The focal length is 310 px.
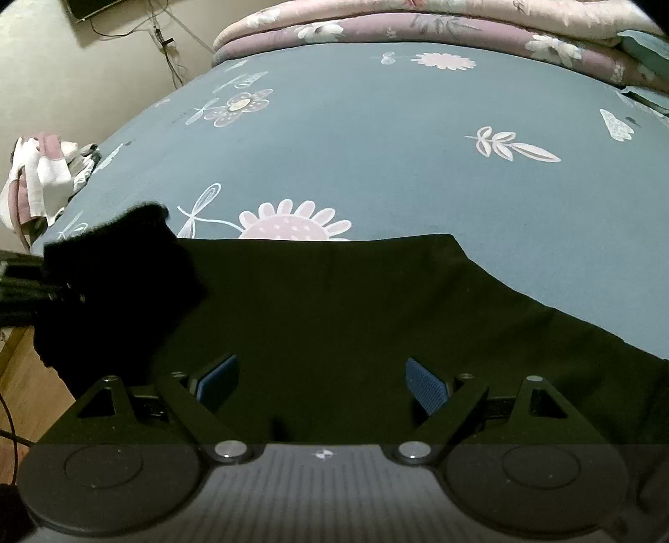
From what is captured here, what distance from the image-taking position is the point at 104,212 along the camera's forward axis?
468 millimetres

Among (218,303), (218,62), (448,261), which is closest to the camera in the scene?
(448,261)

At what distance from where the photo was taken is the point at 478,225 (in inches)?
9.74

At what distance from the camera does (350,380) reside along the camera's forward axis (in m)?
0.194

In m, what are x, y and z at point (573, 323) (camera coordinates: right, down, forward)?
(0.166, 0.024, 0.158)

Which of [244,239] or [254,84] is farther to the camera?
[254,84]

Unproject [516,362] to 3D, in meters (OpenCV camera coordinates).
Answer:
(0.120, 0.047, 0.165)

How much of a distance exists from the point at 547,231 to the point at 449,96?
31.4cm

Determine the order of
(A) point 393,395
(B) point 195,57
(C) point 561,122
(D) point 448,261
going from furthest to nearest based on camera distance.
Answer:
(B) point 195,57, (C) point 561,122, (D) point 448,261, (A) point 393,395

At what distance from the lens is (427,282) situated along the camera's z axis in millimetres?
214

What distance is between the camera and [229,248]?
286mm

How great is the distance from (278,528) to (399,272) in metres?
0.205

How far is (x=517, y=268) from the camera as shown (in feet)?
0.703

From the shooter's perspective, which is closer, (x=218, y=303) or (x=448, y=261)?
(x=448, y=261)

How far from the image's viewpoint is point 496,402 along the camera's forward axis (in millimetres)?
80

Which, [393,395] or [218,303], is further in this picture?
[218,303]

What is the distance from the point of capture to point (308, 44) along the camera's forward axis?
0.857 metres

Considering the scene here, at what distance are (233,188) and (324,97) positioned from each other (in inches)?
10.57

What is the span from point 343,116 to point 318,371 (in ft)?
1.259

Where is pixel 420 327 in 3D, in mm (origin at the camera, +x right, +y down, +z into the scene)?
(64, 26, 199)

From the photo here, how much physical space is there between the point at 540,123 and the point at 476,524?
492 millimetres

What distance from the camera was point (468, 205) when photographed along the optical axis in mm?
263

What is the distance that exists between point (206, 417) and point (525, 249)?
0.258m
